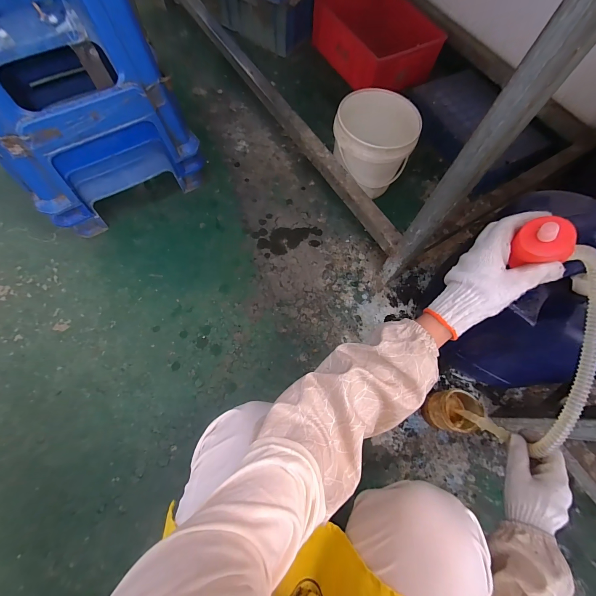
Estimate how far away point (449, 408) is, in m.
0.601
